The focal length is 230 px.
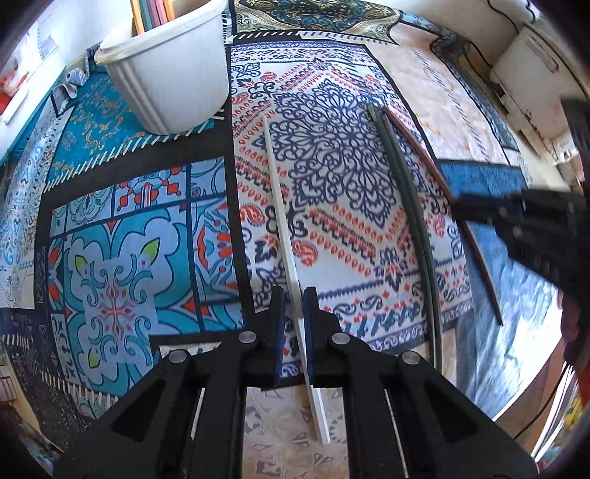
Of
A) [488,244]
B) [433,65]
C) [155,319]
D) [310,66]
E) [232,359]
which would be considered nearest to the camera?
[232,359]

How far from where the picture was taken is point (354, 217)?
0.146m

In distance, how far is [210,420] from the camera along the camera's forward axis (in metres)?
0.042

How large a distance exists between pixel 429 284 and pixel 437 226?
4.7 cm

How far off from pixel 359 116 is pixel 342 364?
18.5 cm

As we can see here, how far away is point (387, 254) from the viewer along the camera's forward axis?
0.468ft

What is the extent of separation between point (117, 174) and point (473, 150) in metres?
0.353

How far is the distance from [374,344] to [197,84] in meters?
0.209

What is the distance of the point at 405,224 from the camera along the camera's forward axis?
15.0 cm

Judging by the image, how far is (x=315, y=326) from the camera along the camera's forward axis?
8.7 centimetres

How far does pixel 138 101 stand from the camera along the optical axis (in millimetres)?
106

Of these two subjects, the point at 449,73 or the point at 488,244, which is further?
the point at 449,73

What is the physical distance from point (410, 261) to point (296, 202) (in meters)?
0.089

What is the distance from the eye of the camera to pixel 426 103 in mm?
191

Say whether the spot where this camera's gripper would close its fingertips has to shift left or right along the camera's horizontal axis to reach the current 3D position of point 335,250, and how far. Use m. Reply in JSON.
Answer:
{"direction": "right", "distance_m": 0.025}

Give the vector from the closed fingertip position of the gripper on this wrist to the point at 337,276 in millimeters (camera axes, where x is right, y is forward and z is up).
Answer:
(26, 5, 10)

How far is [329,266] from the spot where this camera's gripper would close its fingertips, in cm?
2.7

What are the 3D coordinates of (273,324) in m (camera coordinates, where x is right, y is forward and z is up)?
(-0.009, 0.090, -0.037)

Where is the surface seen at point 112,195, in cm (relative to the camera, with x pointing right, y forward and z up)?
(-14.3, 13.2, 3.3)

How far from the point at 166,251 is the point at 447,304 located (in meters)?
0.202

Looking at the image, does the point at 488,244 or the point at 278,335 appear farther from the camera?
the point at 488,244

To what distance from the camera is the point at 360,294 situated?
0.134 metres

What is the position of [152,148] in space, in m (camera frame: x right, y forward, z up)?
(-0.115, 0.146, 0.071)

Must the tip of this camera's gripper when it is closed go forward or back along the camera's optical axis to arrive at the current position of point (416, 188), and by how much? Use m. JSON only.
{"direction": "forward", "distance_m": 0.028}

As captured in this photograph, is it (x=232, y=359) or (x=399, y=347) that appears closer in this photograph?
(x=232, y=359)

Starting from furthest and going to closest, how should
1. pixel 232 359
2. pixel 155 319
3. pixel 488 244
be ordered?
pixel 488 244 → pixel 155 319 → pixel 232 359

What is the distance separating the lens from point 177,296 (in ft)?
0.403
